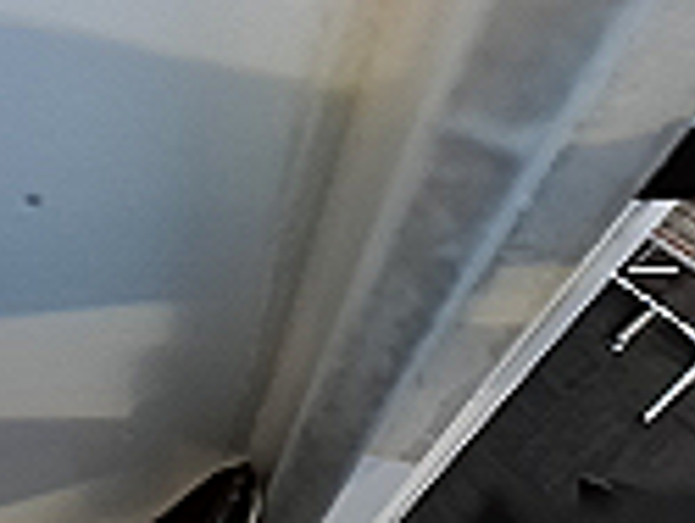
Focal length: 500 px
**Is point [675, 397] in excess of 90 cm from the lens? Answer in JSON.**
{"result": true}

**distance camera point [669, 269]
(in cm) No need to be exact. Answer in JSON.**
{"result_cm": 203}

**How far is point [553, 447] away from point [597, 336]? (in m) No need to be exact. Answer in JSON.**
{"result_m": 0.56}

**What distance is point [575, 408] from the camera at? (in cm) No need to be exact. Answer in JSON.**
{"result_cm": 148}

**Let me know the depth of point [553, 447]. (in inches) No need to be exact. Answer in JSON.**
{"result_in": 53}

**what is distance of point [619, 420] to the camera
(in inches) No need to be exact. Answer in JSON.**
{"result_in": 59}

